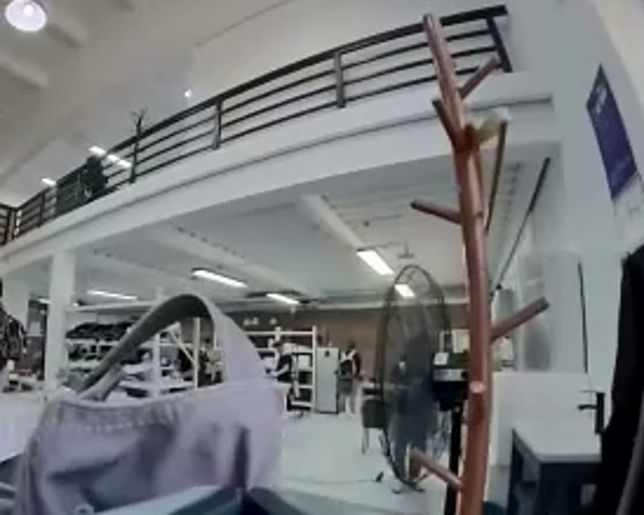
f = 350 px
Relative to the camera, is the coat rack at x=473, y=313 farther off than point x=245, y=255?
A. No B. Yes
A

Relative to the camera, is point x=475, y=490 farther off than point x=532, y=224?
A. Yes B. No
B

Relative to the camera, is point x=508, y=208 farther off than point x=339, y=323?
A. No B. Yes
A

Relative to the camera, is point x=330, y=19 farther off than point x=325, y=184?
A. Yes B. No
A

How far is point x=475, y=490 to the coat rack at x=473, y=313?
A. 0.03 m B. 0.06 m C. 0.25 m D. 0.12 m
C

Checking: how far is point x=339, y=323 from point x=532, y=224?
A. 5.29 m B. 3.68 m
B

